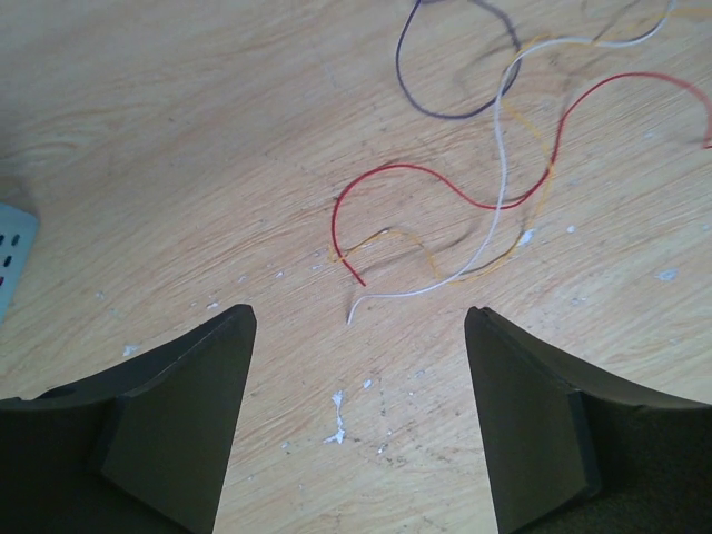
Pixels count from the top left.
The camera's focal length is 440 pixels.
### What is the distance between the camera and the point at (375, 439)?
Approximately 324 mm.

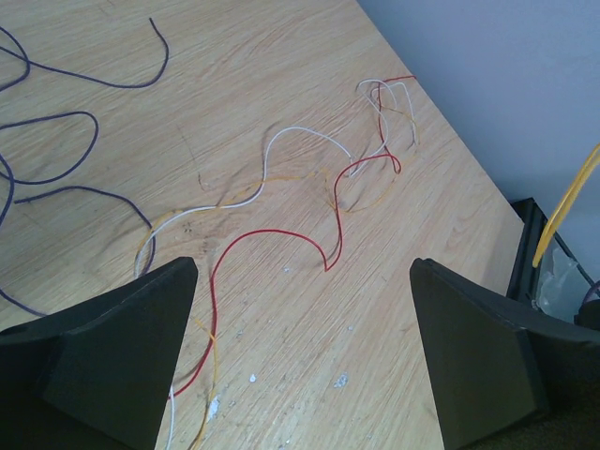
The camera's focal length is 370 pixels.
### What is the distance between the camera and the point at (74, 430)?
Approximately 76 mm.

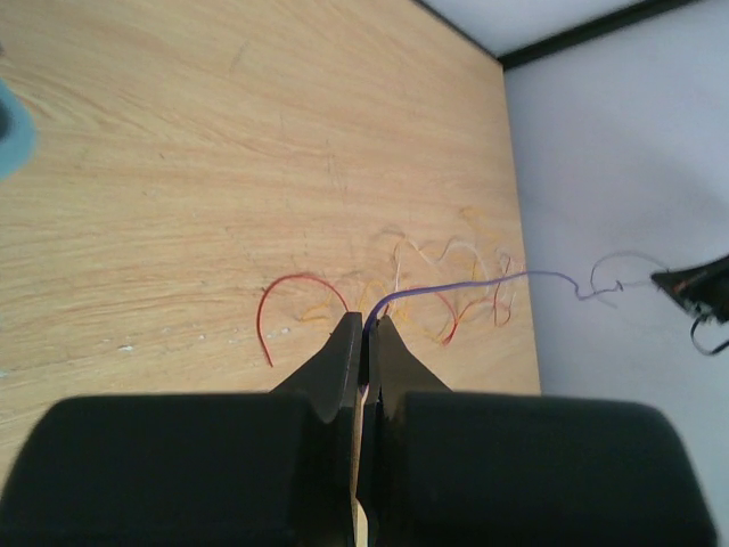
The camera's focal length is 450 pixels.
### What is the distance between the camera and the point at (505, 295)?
Approximately 768 mm.

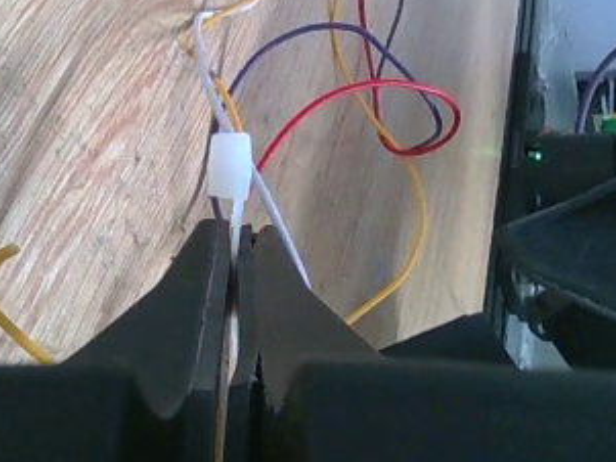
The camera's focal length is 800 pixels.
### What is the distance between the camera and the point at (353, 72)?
Approximately 310 mm.

